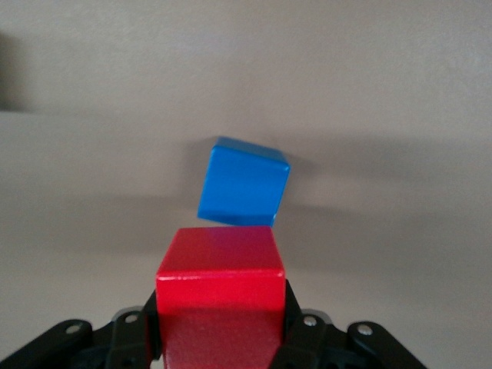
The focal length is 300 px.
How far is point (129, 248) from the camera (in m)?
0.258
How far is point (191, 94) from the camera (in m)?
0.219
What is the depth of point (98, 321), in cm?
28.2
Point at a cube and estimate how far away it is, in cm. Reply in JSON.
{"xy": [247, 177], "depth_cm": 18.7}
